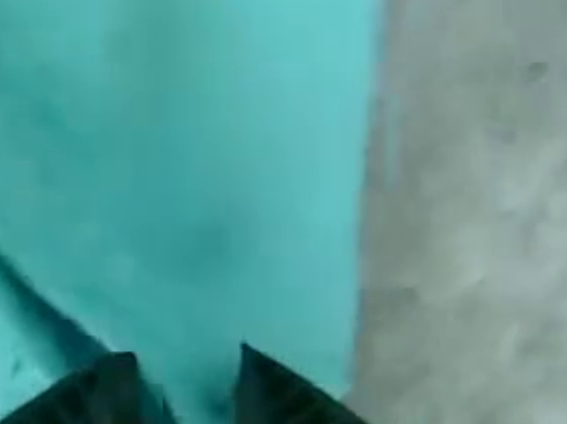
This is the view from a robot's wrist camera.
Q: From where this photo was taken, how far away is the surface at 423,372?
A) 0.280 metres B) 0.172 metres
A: B)
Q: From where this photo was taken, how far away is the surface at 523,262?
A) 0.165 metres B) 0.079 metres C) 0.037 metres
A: A)
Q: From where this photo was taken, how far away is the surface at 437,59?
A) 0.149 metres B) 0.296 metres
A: A)
